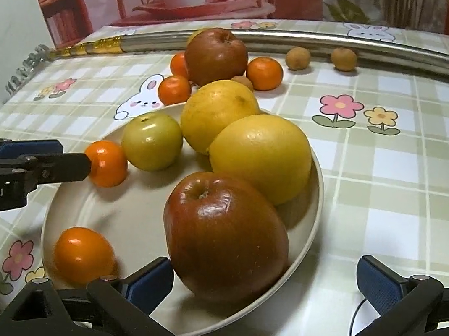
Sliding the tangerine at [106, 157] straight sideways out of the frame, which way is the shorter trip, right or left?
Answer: left
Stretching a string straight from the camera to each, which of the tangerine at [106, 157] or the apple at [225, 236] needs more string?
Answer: the tangerine
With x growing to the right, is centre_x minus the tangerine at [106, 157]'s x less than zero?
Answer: no
